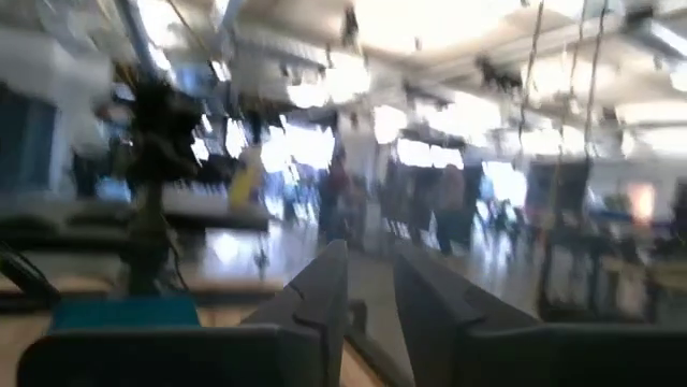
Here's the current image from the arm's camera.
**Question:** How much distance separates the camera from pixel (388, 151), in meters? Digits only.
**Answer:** 4.63

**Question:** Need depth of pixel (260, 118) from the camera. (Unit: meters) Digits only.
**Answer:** 1.44

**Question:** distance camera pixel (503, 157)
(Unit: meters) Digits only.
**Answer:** 4.14

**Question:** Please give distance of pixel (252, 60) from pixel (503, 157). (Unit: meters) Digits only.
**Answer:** 3.19

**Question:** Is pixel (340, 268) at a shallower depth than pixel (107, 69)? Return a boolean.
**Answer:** True

